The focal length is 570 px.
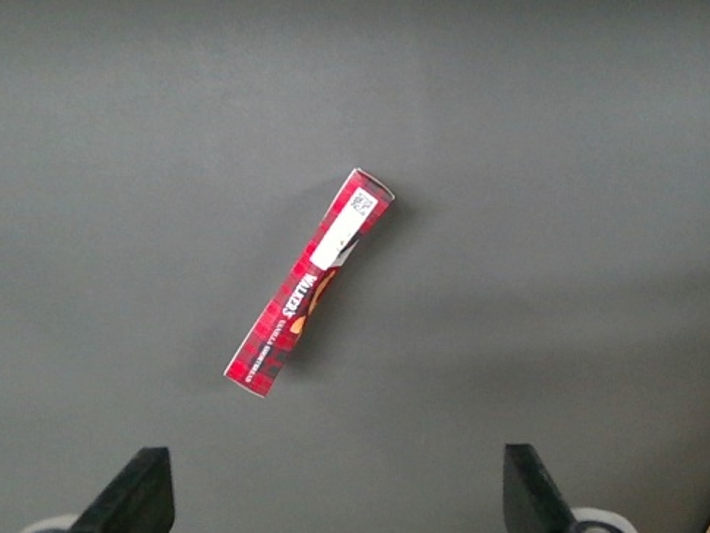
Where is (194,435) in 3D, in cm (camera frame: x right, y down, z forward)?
(-16.9, 17.8, 60.4)

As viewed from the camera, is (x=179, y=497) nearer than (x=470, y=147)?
No

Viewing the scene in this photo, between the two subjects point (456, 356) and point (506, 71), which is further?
point (456, 356)

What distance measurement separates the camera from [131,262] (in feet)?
1.891

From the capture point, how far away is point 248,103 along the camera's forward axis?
1.797ft

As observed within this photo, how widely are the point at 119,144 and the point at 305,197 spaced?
18.7 centimetres

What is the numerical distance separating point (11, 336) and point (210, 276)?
0.216 m

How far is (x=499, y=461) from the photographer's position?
0.609 m

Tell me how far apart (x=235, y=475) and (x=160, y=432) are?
91mm

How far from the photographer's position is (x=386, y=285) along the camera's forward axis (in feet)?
1.878

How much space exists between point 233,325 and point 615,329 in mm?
390

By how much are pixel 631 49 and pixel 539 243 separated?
0.202m

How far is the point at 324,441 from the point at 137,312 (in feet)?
0.770

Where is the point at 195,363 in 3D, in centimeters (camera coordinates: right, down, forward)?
(-16.4, 10.0, 59.2)

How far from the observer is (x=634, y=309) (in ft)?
1.865

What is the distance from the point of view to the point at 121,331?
1.925ft

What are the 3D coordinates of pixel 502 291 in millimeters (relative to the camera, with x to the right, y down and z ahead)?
(149, 25, 569)

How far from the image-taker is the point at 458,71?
537 millimetres

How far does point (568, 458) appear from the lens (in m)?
0.601

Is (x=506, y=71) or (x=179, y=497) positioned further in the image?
(x=179, y=497)

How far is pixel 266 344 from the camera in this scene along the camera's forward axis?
1.670 feet
